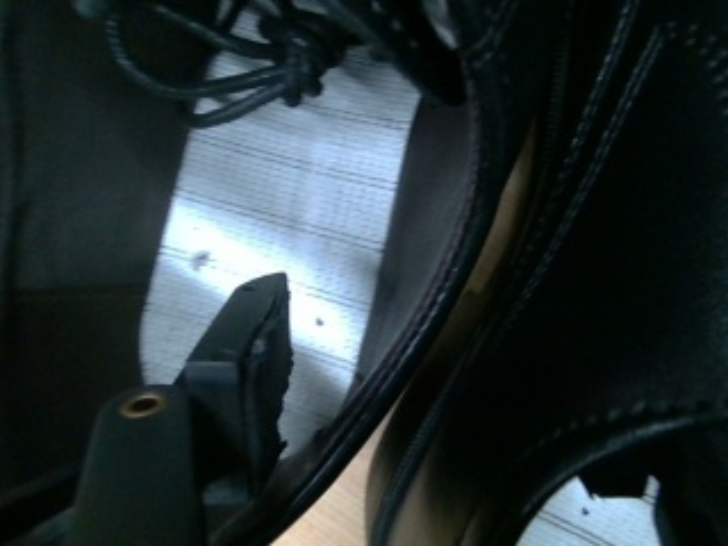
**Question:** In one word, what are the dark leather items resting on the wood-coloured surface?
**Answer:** Shoes

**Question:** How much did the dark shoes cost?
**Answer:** Can't tell from the photo.

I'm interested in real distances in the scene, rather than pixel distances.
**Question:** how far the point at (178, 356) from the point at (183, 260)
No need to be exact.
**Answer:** 31 mm.

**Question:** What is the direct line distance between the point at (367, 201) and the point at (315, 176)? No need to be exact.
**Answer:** 18 mm.

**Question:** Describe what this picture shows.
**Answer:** A close-up looks down into a pair of dark stitched shoes with pale lined insoles, with a black gripper finger reaching over one of them.

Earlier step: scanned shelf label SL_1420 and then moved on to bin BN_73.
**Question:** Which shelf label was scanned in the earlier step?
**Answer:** SL_1420

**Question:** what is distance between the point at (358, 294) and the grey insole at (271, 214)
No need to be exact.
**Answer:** 37 mm.

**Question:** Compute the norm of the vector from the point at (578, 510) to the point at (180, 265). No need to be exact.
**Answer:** 147 mm.

